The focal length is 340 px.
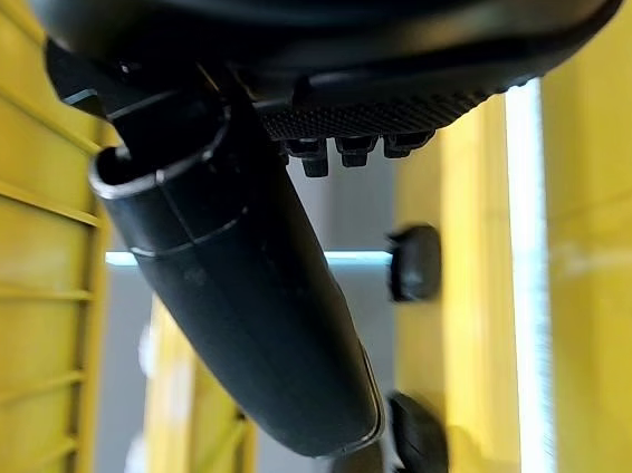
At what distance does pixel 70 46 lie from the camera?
1.88 inches

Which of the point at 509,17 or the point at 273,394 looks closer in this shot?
the point at 509,17

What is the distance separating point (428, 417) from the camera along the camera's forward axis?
48.9cm

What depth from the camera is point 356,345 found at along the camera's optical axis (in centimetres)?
7.5

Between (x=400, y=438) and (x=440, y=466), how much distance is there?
0.249 feet

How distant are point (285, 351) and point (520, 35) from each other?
62 mm

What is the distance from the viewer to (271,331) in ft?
0.20

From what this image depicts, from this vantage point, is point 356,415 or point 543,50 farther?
point 356,415

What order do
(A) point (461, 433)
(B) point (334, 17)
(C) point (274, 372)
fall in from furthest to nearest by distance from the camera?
(A) point (461, 433) → (C) point (274, 372) → (B) point (334, 17)

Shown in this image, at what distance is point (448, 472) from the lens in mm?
442

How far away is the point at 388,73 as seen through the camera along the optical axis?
0.05 m

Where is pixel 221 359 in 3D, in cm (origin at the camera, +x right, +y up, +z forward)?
(-1.8, -2.4, 6.3)

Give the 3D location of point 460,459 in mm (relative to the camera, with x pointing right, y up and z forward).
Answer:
(187, -286, 411)

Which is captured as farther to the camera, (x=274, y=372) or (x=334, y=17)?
(x=274, y=372)

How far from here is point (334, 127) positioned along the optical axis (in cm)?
8.1

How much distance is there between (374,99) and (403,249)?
54.8 cm

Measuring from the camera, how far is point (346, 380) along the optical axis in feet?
0.23

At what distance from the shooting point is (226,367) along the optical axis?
0.06 m

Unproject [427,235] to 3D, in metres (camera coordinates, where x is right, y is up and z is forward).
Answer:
(0.175, 0.001, 0.521)

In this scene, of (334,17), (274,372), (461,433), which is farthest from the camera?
(461,433)

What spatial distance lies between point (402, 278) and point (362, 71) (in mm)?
561

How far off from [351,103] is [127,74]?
0.115 feet

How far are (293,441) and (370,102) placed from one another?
76mm
